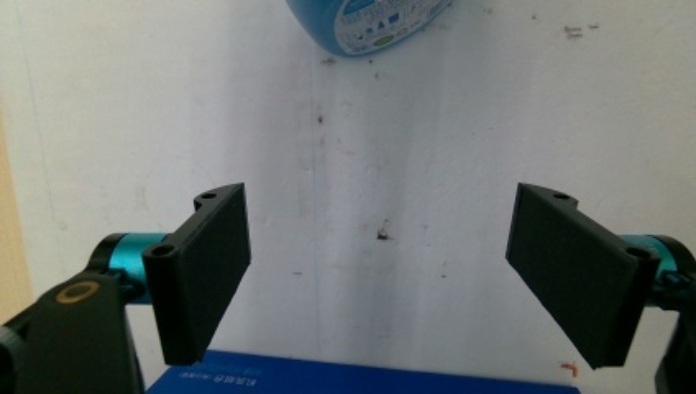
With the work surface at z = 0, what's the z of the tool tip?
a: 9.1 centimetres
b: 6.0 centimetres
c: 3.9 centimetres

a: 9.1 centimetres

